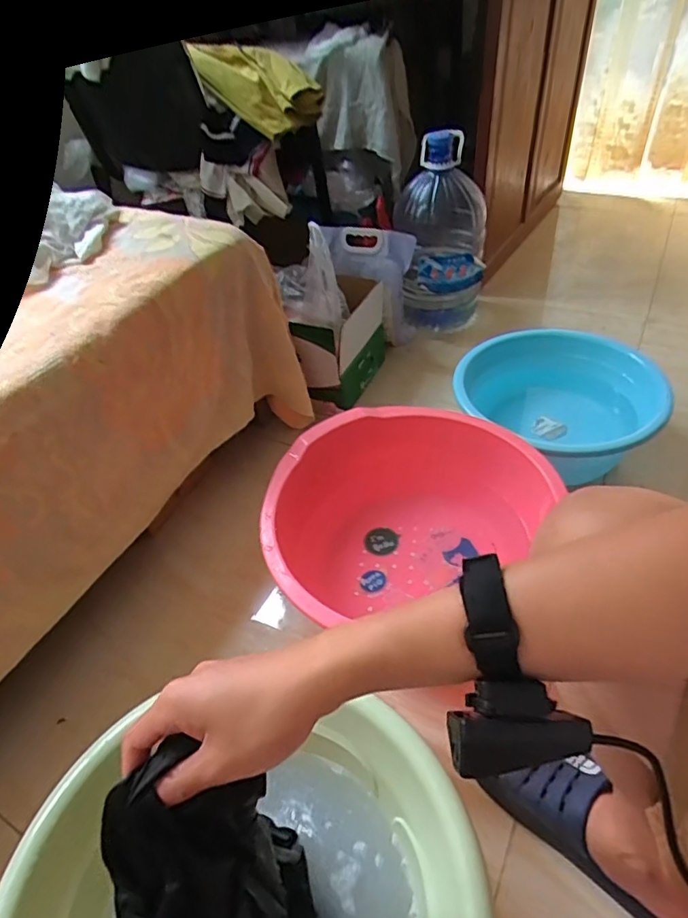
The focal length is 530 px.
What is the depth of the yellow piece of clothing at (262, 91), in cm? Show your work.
Opposite edges: (186, 42), (299, 128)
Actual span ≈ 32.3 cm
Apparent span = √((299 - 186)² + (128 - 42)²) = 142 px
Depth = focal length · actual span / apparent span = 530 · 32.3 / 142 = 120.6 cm
